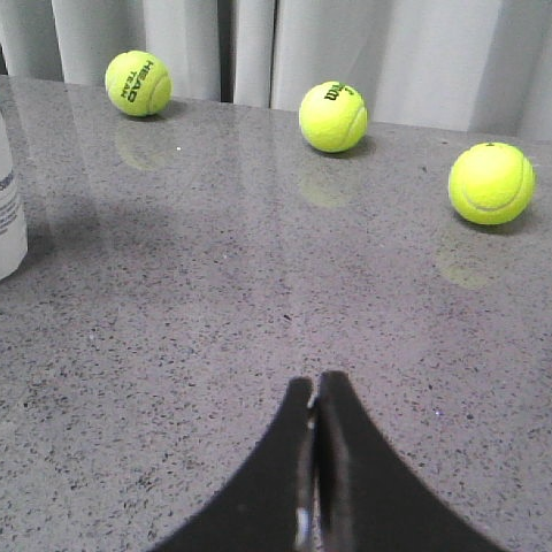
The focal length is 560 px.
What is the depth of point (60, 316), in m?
0.352
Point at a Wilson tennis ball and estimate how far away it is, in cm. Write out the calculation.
Position in the image: (138, 83)
Edges: (105, 83), (170, 83)
Size in the image = 170 - 105 = 65 px
Actual size ~ 6.6 cm
Distance = focal length * actual size / size in the image = 560 * 6.6 / 65 = 56.9 cm
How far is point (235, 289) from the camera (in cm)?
38.5
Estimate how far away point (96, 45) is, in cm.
67.7
